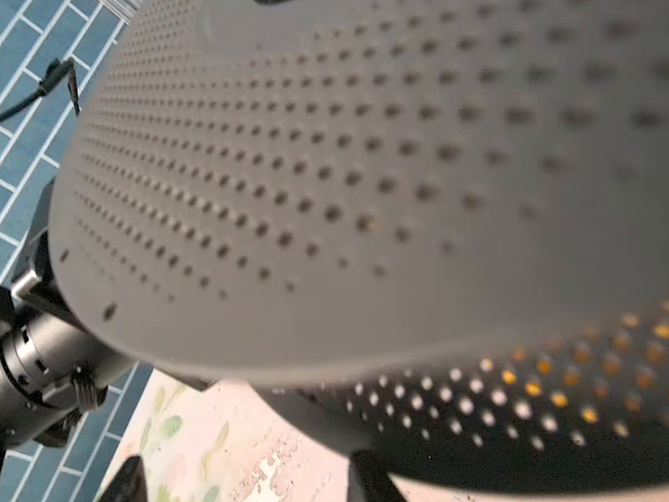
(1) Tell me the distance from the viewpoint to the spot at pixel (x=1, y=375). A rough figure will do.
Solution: 0.17 m
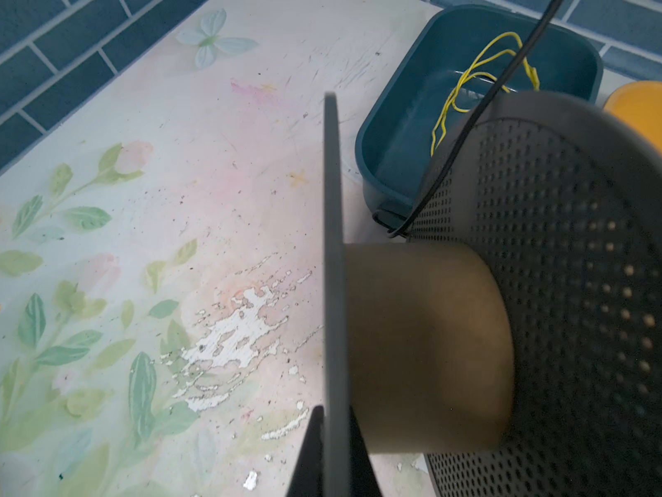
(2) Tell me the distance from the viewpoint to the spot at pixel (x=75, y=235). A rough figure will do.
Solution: 0.29 m
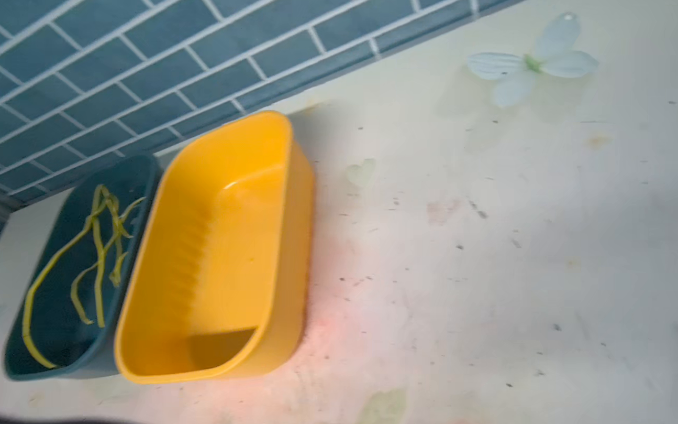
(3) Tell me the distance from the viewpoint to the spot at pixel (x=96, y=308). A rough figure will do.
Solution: 0.46 m
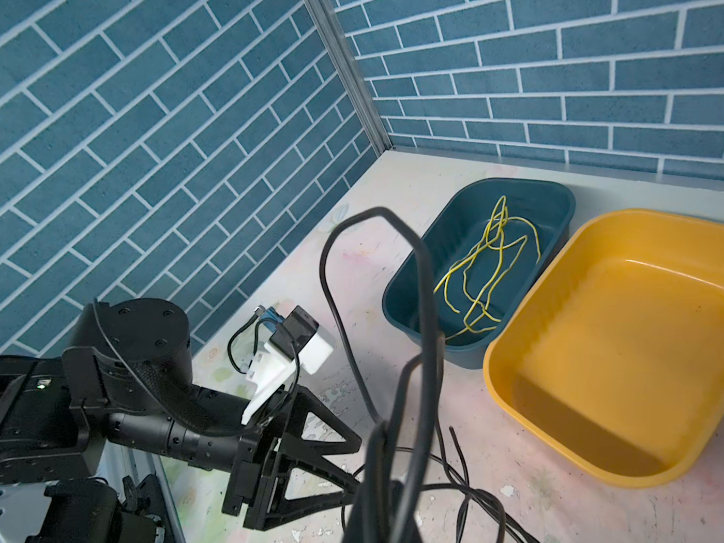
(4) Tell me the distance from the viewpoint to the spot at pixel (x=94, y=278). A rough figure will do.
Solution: 0.61 m
